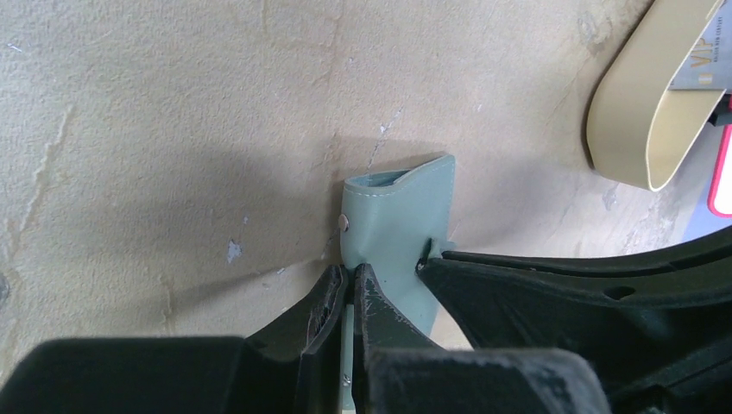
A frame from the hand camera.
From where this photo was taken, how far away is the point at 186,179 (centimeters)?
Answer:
Maybe 11.9 centimeters.
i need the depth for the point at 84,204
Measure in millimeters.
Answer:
The depth is 105 millimeters.
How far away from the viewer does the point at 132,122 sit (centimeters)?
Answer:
It's 10.5 centimeters away.
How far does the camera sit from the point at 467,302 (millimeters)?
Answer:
It's about 162 millimeters away.
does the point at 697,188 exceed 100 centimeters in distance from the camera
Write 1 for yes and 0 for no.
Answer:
0
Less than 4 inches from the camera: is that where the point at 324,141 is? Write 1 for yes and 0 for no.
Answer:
0
